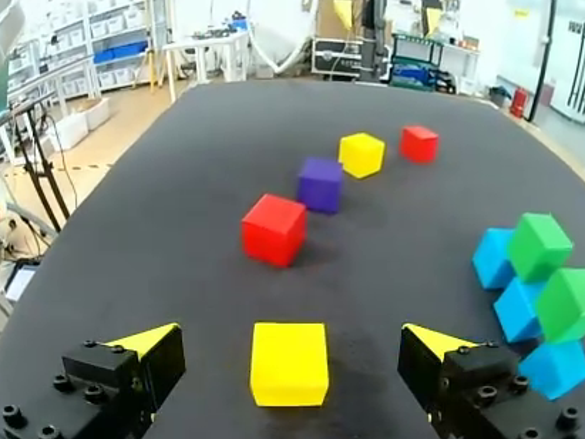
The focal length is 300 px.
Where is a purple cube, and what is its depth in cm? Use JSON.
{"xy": [322, 186], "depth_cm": 21.8}
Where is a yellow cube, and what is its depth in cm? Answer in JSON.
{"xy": [288, 367], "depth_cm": 10.7}
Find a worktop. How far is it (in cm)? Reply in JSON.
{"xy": [153, 221], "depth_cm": 21.6}
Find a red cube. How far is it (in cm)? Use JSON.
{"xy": [273, 230], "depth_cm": 17.0}
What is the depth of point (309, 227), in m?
0.219
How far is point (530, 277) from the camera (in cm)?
13.3
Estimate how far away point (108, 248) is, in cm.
19.0
